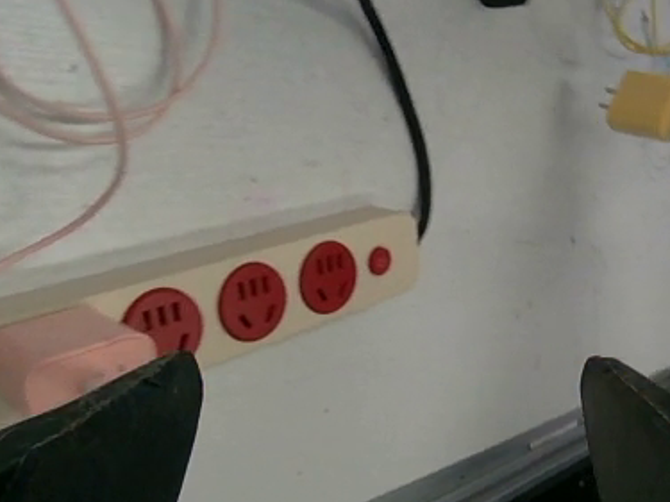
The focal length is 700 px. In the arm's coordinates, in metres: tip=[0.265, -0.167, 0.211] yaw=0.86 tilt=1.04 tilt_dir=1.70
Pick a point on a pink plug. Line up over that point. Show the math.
Pink plug: at (43, 361)
Going straight down, the gripper lands at: (33, 275)
Error right in the image ≈ -0.025 m
Error up in the image ≈ -0.017 m
Image right, in the arm's axes = (cos(yaw), sin(yaw)) = (cos(0.86), sin(0.86)) = (0.652, 0.758)
Image up, in the arm's axes = (-sin(yaw), cos(yaw)) = (-0.758, 0.652)
Move = error right * image right + error up * image up = -0.025 * (0.652, 0.758) + (-0.017) * (-0.758, 0.652) = (-0.003, -0.030) m
Target = tip + move = (0.265, -0.167) + (-0.003, -0.030) = (0.262, -0.197) m
Length of the move = sqrt((-0.003)^2 + (-0.030)^2) = 0.030 m
Already lined up (within 0.02 m)? 0.030 >= 0.02, so no
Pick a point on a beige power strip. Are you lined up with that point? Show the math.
Beige power strip: at (226, 299)
Going straight down, the gripper lands at: (33, 275)
Error right in the image ≈ 0.068 m
Error up in the image ≈ -0.016 m
Image right, in the arm's axes = (cos(yaw), sin(yaw)) = (cos(0.86), sin(0.86)) = (0.652, 0.758)
Image up, in the arm's axes = (-sin(yaw), cos(yaw)) = (-0.758, 0.652)
Move = error right * image right + error up * image up = 0.068 * (0.652, 0.758) + (-0.016) * (-0.758, 0.652) = (0.056, 0.041) m
Target = tip + move = (0.265, -0.167) + (0.056, 0.041) = (0.321, -0.126) m
Length of the move = sqrt(0.056^2 + 0.041^2) = 0.069 m
Lined up (within 0.02 m)? 0.069 >= 0.02, so no
